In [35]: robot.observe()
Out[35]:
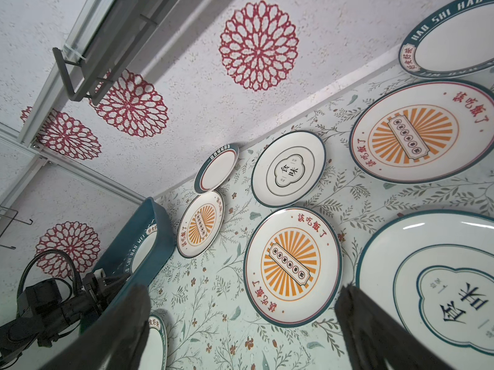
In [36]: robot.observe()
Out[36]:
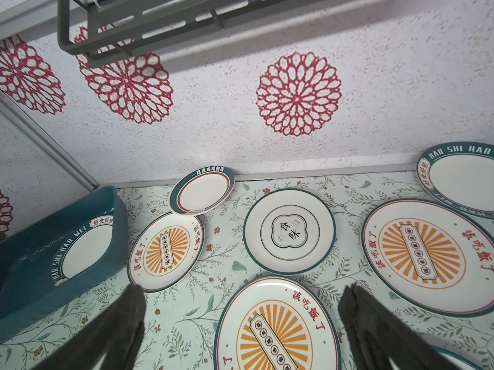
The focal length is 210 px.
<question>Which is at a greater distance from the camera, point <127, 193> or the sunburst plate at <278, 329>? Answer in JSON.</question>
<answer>{"value": "point <127, 193>"}</answer>
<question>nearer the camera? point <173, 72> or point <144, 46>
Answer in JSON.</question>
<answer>{"value": "point <144, 46>"}</answer>
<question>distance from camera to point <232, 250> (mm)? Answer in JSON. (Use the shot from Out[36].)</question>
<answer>{"value_mm": 434}</answer>
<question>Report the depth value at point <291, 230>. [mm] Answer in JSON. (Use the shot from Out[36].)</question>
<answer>{"value_mm": 419}</answer>
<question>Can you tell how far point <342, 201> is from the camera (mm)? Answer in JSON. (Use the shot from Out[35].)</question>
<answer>{"value_mm": 351}</answer>
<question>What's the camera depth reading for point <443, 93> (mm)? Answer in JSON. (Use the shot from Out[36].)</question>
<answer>{"value_mm": 371}</answer>
